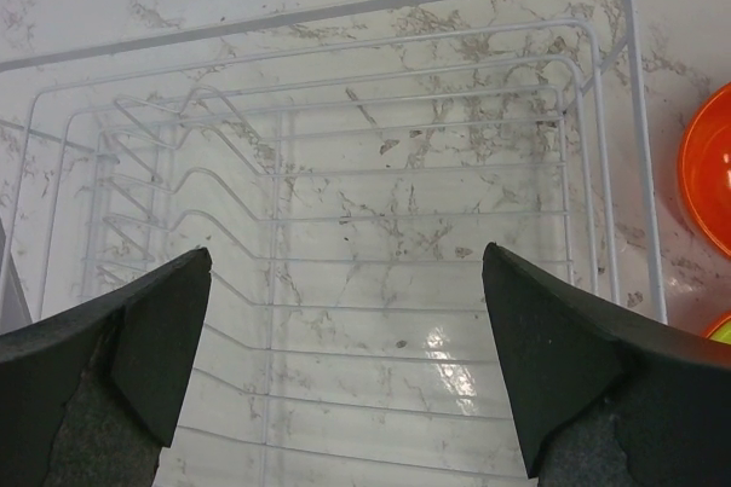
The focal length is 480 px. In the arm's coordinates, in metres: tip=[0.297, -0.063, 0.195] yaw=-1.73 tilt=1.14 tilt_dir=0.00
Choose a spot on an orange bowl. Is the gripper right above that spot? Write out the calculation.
Orange bowl: at (704, 148)
Going straight down, the gripper lands at: (436, 285)
Error right in the picture ≈ 0.152 m
Error up in the picture ≈ 0.068 m
Picture right, in the arm's axes = (cos(yaw), sin(yaw)) = (cos(-1.73), sin(-1.73)) = (-0.159, -0.987)
Picture up, in the arm's axes = (-sin(yaw), cos(yaw)) = (0.987, -0.159)
Move = error right × picture right + error up × picture up = 0.152 × (-0.159, -0.987) + 0.068 × (0.987, -0.159) = (0.043, -0.161) m
Target = tip + move = (0.297, -0.063) + (0.043, -0.161) = (0.340, -0.224) m
Length of the move = √(0.043² + (-0.161)²) = 0.167 m
Lined up (within 0.02 m)? 0.167 ≥ 0.02, so no
